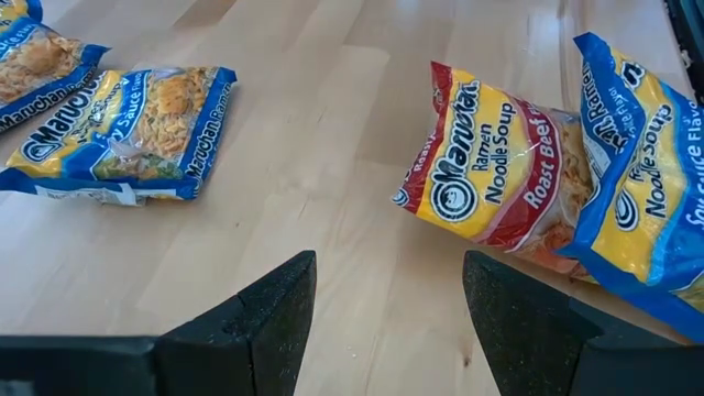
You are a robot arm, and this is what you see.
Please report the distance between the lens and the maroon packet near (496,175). Approx. 0.184 m.
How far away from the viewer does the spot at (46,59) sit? Approx. 0.302 m.
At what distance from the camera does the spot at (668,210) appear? Approx. 0.160 m.
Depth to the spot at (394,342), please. Approx. 0.185 m.
